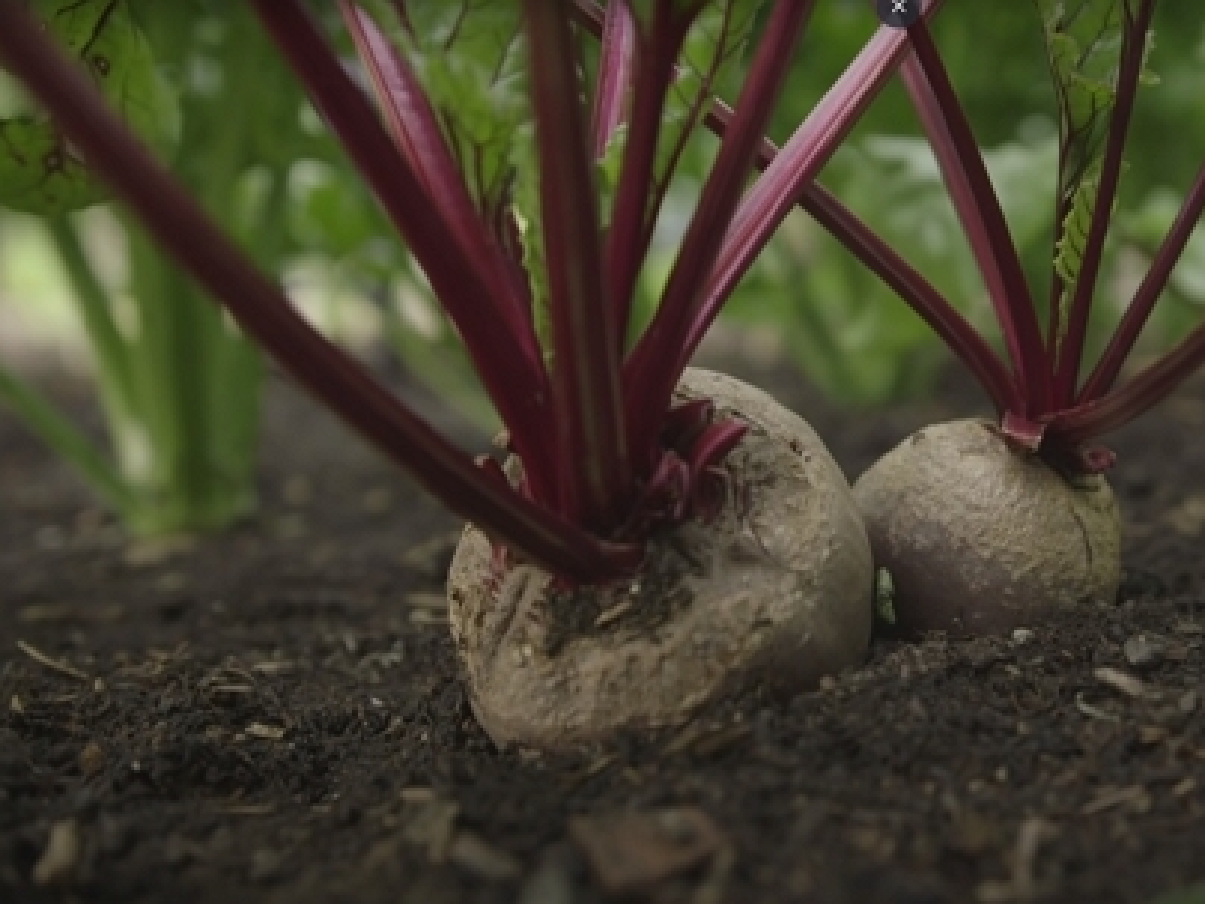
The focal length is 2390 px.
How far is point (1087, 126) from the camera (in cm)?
52.7
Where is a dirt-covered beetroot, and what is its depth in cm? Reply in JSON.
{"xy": [678, 601], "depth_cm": 49.8}
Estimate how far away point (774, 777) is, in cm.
46.6
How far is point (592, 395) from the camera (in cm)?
47.7
